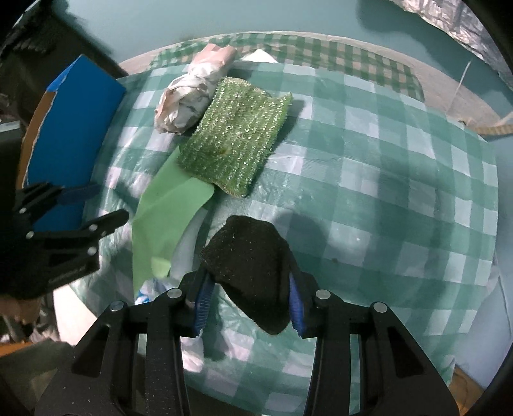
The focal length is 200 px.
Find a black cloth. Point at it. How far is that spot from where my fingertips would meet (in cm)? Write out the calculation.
Where the fingertips would meet: at (250, 261), depth ~ 12.9 cm
Black cloth: at (246, 256), depth ~ 9.8 cm
Ahead = object depth - fingertip depth = 9.8 - 12.9 = -3.1 cm
Right of the fingertips ~ -0.2 cm
Down from the fingertips ~ -1.2 cm
Straight-line distance = sqrt(ahead**2 + right**2 + down**2) = sqrt((-3.1)**2 + (-0.2)**2 + (-1.2)**2) = 3.3 cm
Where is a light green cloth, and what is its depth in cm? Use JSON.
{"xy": [173, 197], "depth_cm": 17.6}
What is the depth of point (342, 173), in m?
0.153
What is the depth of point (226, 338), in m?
0.155
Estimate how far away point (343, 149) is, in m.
0.155
